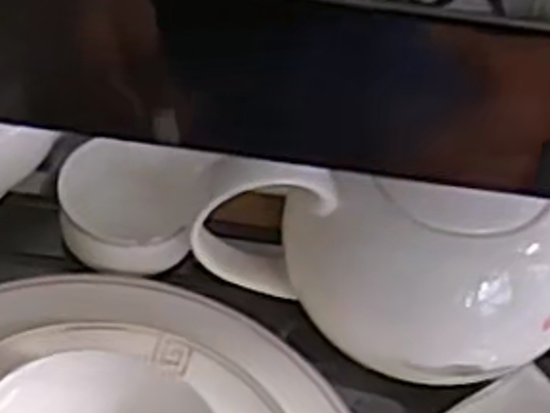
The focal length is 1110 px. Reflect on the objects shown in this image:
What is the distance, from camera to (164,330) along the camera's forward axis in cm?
55.4

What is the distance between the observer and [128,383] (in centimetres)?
49.0

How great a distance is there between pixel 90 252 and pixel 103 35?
5.79 inches

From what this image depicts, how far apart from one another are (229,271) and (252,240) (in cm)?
2.7

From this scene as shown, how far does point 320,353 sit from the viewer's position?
0.571 metres

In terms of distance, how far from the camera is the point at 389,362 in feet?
1.796

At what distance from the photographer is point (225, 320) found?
0.568 metres

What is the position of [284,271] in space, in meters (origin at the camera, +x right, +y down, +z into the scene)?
(0.004, 0.033, 0.566)

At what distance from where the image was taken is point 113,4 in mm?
481

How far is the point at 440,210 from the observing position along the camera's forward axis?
1.745 feet

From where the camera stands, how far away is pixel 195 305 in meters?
0.573

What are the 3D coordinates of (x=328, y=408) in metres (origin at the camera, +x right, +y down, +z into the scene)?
(0.025, 0.098, 0.541)

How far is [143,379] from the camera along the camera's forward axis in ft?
1.613

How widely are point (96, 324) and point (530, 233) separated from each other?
21.4 centimetres

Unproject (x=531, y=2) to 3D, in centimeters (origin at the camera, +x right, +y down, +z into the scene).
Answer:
(7.4, -5.9, 34.2)

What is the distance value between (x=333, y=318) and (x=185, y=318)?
7.5 centimetres
